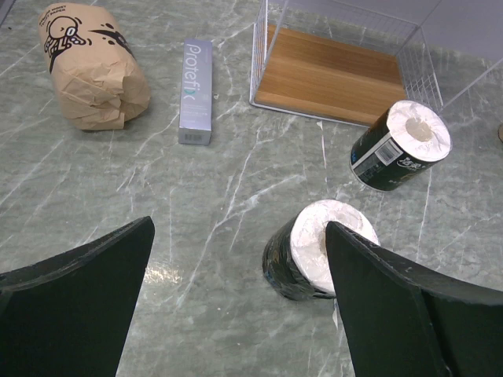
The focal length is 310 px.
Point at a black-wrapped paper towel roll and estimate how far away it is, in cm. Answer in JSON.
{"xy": [407, 140], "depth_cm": 40.1}
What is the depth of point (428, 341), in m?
0.064
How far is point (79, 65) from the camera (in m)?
0.326
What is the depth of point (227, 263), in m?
0.383
